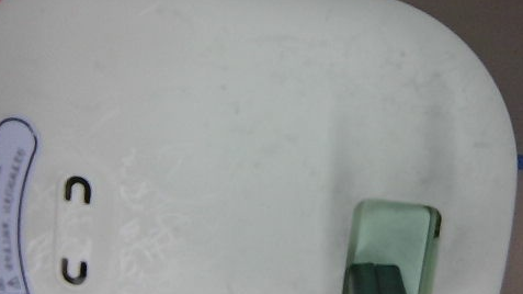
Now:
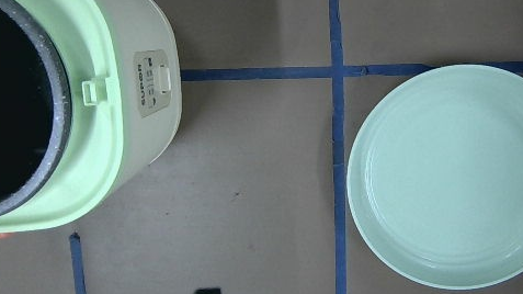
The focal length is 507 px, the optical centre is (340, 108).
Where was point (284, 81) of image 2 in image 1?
out of view
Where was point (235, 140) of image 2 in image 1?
hidden
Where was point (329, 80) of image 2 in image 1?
out of view
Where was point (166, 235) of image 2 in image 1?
out of view
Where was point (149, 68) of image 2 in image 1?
hidden
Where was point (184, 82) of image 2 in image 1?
hidden
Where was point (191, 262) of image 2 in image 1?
out of view
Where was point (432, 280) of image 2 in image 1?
out of view
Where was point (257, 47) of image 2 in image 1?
out of view
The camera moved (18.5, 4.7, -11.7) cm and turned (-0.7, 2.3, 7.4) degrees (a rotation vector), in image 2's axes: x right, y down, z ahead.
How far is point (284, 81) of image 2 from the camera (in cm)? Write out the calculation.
Match in image 1: out of view, so can't triangulate
Depth by eye ≈ 45.2 cm
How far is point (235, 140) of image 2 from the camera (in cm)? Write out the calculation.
Match in image 1: hidden, so can't triangulate
Depth by eye ≈ 46.1 cm
